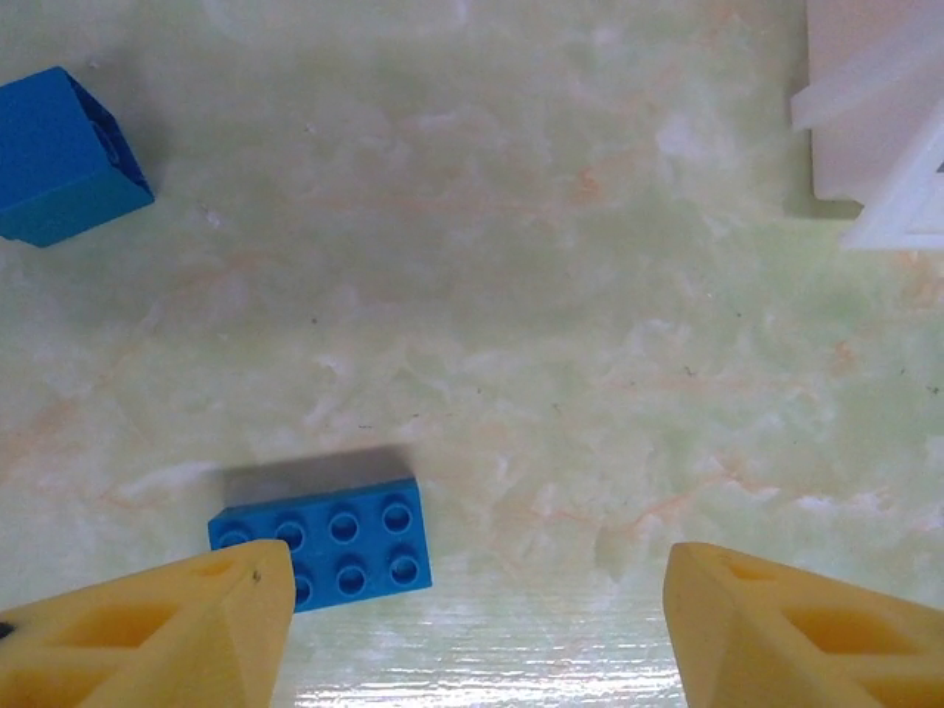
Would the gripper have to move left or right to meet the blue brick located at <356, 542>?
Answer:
Left
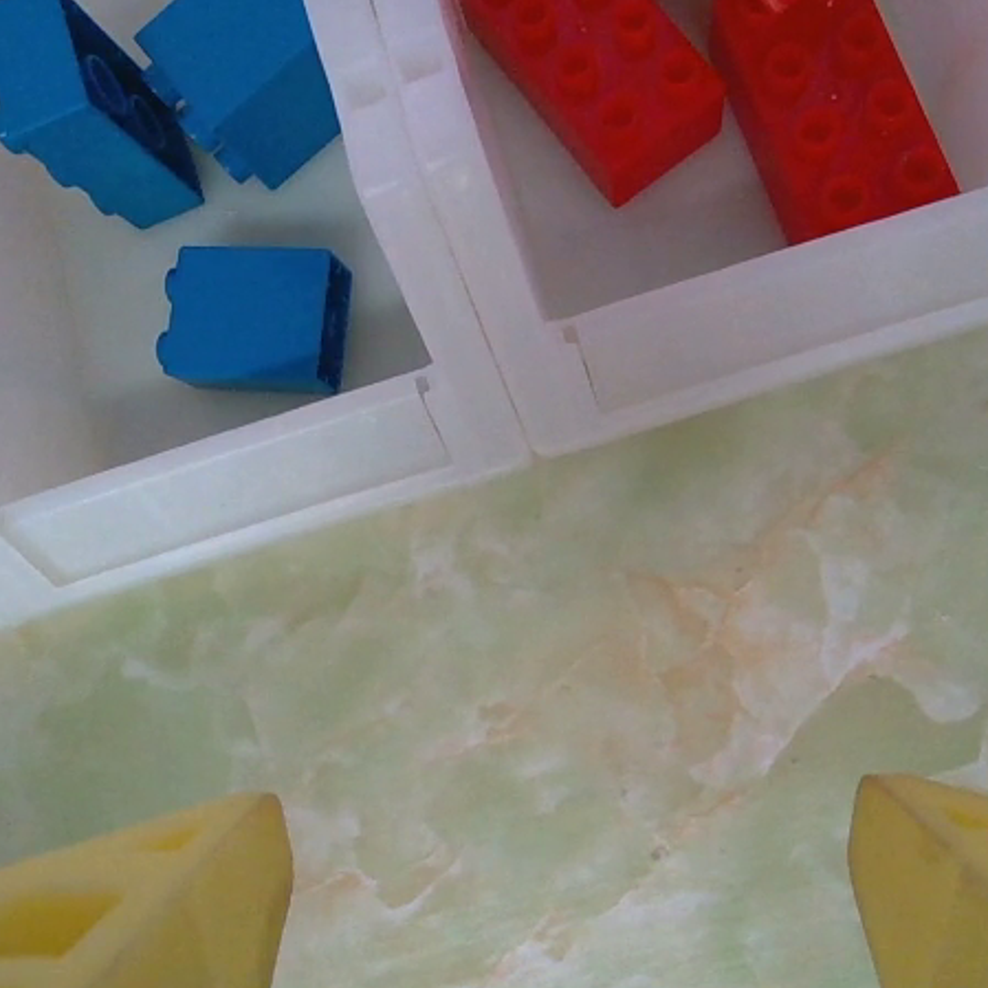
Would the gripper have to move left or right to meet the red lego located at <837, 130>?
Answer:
Right
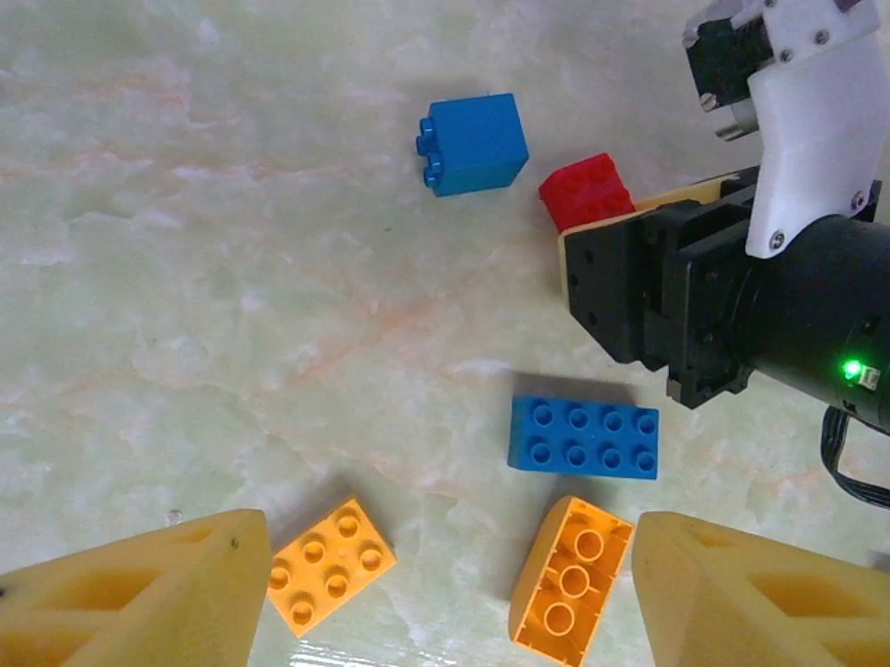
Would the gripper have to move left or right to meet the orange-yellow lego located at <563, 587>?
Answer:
Right
